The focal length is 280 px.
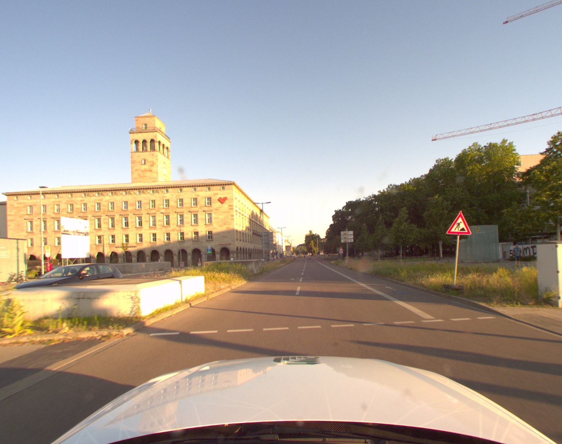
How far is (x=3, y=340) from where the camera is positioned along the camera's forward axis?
531 cm

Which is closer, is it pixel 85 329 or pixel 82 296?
pixel 85 329

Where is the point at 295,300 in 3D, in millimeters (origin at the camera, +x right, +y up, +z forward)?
(507, -2654, 9296)

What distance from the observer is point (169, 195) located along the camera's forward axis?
71890mm

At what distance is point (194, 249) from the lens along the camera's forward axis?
69.8 metres

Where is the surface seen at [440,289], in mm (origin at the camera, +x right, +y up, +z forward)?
(5971, -2477, 10052)

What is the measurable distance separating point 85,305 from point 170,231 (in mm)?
68357

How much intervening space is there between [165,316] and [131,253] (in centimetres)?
7311

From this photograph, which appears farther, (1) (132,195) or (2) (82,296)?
(1) (132,195)

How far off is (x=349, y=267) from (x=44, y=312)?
1107 inches

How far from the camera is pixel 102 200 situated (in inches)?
2884

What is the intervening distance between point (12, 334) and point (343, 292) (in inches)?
390

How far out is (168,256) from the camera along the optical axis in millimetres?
73771

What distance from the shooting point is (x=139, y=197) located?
7258 centimetres

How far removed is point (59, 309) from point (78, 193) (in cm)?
8188

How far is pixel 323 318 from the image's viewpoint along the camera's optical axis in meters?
6.52

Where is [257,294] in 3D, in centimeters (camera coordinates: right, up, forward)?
(-94, -296, 1133)

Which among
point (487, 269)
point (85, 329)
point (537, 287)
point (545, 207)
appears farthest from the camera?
point (487, 269)

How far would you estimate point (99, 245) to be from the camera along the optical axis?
7244cm

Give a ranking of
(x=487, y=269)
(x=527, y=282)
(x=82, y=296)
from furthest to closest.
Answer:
(x=487, y=269)
(x=527, y=282)
(x=82, y=296)

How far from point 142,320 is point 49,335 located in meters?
1.61

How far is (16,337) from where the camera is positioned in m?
5.46

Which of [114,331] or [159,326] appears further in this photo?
[159,326]
